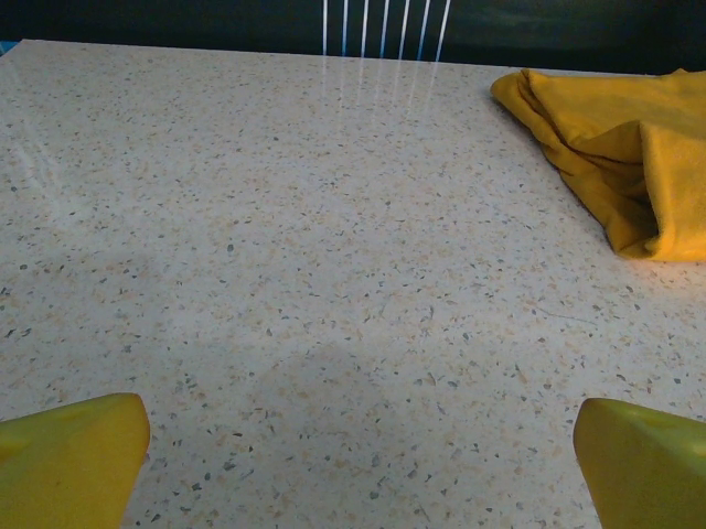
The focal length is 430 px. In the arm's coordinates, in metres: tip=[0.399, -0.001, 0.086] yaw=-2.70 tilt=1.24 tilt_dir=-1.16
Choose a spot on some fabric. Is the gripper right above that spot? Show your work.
Fabric: at (623, 138)
Going straight down, the gripper lands at: (341, 511)
Offset right in the picture ≈ 0.156 m
Offset up in the picture ≈ 0.187 m
Picture right, in the arm's axes = (cos(yaw), sin(yaw)) = (cos(-2.70), sin(-2.70)) = (-0.904, -0.427)
Picture up, in the arm's axes = (-sin(yaw), cos(yaw)) = (0.427, -0.904)
Move = offset right · picture right + offset up · picture up = 0.156 · (-0.904, -0.427) + 0.187 · (0.427, -0.904) = (-0.061, -0.236) m
New position = tip + move = (0.399, -0.001) + (-0.061, -0.236) = (0.338, -0.237) m
Length of the move = √((-0.061)² + (-0.236)²) = 0.244 m
Lined up (within 0.02 m)? 0.244 ≥ 0.02, so no
